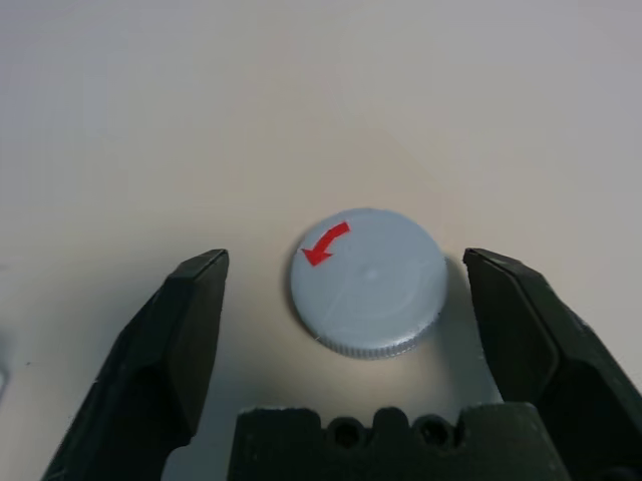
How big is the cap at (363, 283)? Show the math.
Physical span ≈ 5.0 cm
Edges: (291, 283), (446, 283)
Apparent span = 446 − 291 = 155 px
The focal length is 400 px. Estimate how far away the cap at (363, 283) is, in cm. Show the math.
Distance from the camera = focal length × physical span ÷ apparent span = 400 × 5.0 ÷ 155 = 12.9 cm
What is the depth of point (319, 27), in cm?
20.1
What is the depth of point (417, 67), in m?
0.184
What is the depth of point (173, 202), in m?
0.162
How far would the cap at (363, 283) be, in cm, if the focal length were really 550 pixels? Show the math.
Distance from the camera = focal length × physical span ÷ apparent span = 550 × 5.0 ÷ 155 = 17.7 cm
